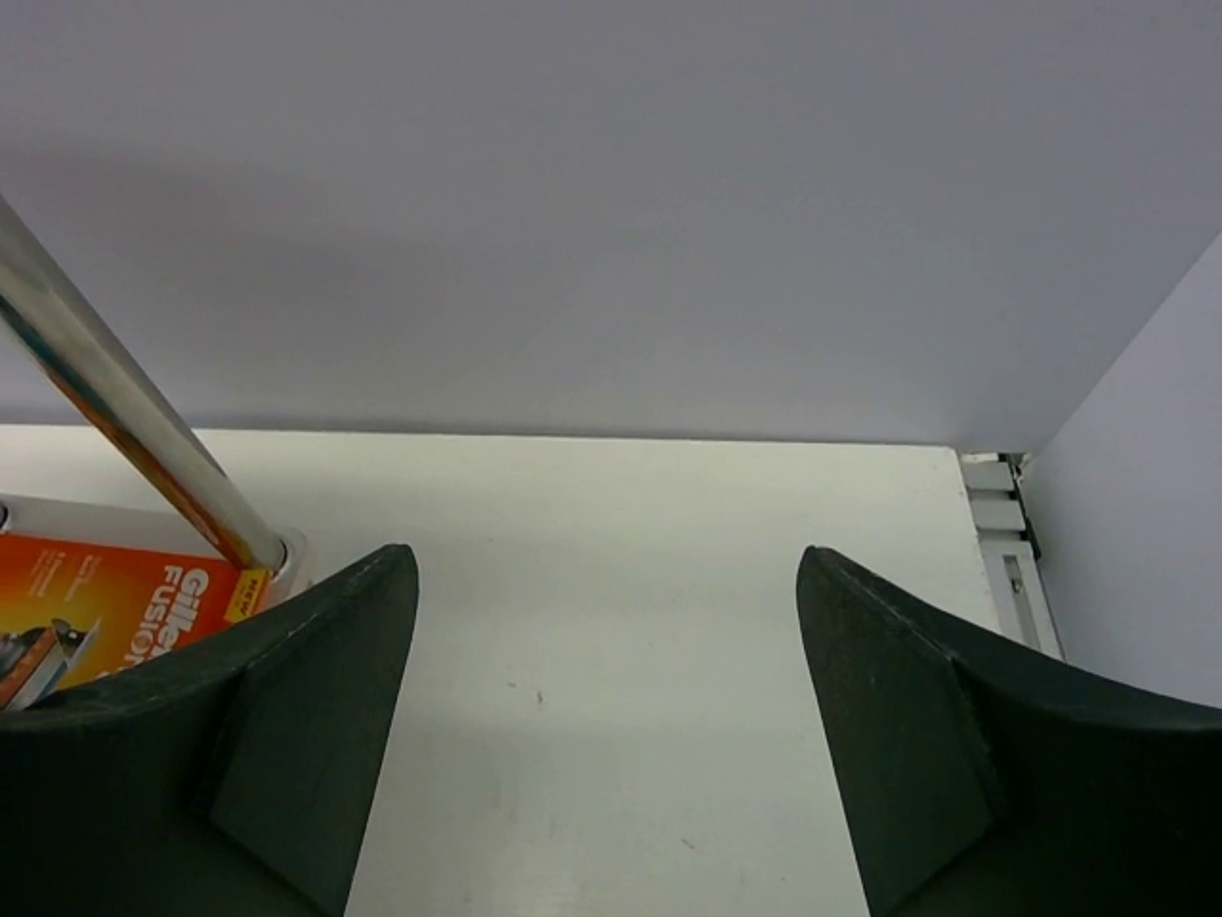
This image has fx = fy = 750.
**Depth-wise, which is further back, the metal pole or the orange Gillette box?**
the orange Gillette box

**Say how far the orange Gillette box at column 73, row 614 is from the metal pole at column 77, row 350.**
6.5 inches

